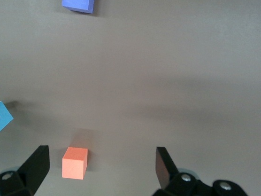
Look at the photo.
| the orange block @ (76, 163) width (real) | 7.5 cm |
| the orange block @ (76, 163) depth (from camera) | 50.3 cm |
